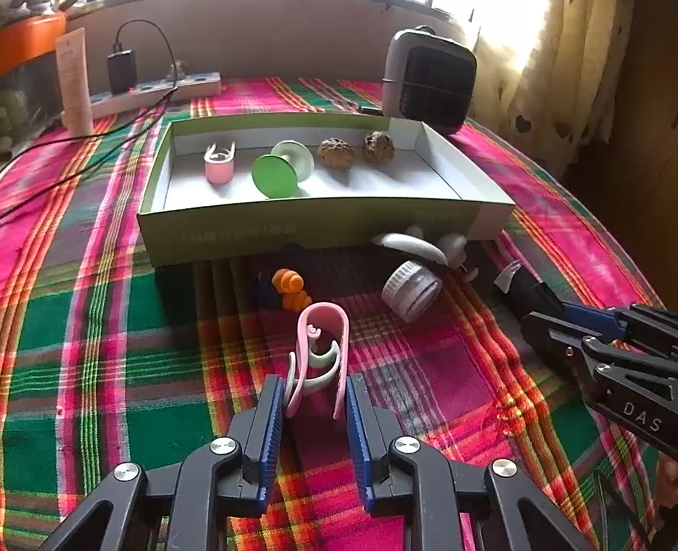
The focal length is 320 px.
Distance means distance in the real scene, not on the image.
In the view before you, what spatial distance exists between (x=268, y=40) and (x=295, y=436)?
674mm

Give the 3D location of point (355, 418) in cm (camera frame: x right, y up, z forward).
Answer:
(0.6, -4.3, 9.1)

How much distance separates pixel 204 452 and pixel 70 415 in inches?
3.42

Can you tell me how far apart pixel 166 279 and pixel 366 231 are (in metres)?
0.11

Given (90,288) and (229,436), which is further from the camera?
(90,288)

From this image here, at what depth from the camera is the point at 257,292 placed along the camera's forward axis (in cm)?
15.8

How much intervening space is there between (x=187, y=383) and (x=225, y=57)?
63.2 cm

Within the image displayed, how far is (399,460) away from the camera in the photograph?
0.07 meters

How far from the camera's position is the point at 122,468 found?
5.5cm

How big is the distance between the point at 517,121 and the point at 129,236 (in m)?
0.89

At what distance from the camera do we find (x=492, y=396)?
138 millimetres

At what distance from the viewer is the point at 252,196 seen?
213mm

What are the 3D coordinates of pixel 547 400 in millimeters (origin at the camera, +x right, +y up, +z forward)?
(116, -65, 139)

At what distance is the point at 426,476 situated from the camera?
64 millimetres

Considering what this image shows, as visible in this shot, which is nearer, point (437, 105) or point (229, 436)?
point (229, 436)

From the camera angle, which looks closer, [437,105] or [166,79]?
[437,105]

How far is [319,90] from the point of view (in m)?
0.47

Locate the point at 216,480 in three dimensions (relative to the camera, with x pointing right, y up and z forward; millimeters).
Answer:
(-28, -48, 61)

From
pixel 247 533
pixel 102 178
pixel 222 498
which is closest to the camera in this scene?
pixel 222 498

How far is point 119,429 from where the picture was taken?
97mm

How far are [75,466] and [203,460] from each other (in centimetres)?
8.0

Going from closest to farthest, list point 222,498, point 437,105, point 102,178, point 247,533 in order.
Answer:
1. point 222,498
2. point 247,533
3. point 102,178
4. point 437,105

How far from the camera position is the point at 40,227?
6.54 inches
